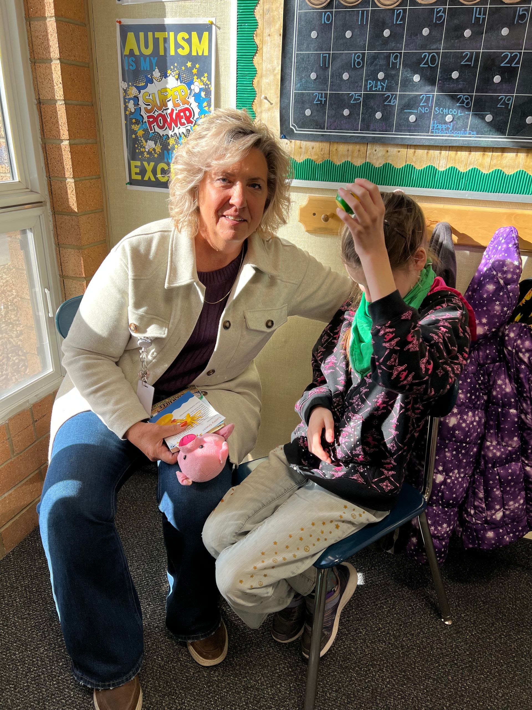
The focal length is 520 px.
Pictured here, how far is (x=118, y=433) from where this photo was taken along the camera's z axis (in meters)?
1.43

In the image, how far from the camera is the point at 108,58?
188cm

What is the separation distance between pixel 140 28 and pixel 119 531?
180cm

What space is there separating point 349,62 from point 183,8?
609 millimetres

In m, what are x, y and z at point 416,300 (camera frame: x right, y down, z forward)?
(0.36, -0.13, 1.24)

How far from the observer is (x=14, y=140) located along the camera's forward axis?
184 centimetres

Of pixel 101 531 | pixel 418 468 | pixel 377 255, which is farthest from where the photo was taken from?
pixel 418 468

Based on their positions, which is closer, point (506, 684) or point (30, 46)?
point (506, 684)

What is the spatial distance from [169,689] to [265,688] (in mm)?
262

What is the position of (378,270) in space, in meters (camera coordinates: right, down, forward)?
(0.22, -0.17, 1.04)

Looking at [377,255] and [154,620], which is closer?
[377,255]

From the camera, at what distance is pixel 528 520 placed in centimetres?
165

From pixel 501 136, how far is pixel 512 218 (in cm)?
24

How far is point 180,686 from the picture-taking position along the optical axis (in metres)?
1.43

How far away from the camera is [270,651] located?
1545mm

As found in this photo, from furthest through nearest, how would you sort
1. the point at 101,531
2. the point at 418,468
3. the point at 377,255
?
the point at 418,468 > the point at 101,531 > the point at 377,255

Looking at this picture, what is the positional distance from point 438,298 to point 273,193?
1.95 ft

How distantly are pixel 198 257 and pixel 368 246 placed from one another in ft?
2.09

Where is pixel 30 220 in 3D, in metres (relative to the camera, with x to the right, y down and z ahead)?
(-0.85, -0.49, 1.89)

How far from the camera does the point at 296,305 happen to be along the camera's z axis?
1640mm

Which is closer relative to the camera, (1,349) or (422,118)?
(422,118)

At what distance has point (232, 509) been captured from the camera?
1.36m

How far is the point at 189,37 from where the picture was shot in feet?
5.76
